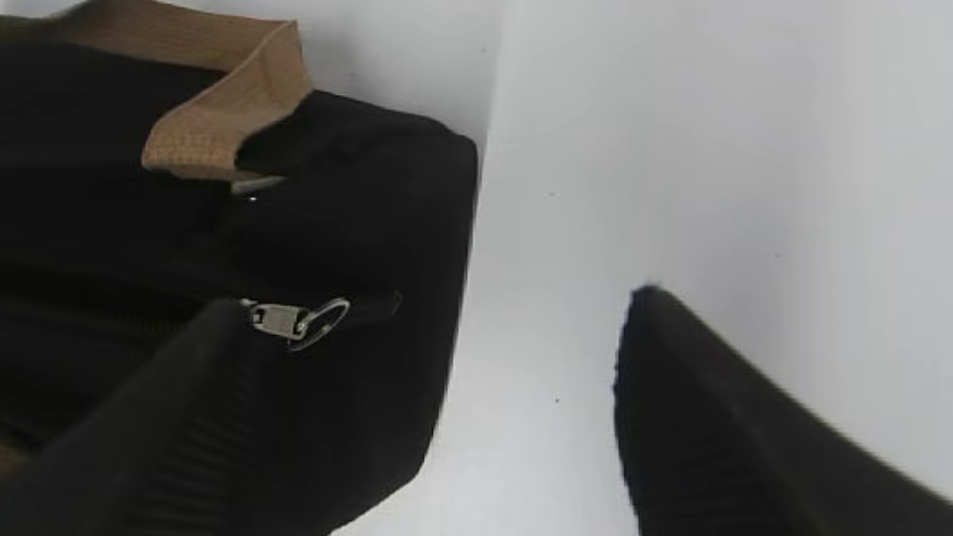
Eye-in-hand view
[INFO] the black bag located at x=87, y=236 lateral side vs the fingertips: left
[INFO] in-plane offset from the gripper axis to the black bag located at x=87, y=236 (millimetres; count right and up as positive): -91, -36
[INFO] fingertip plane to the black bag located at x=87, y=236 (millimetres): 109
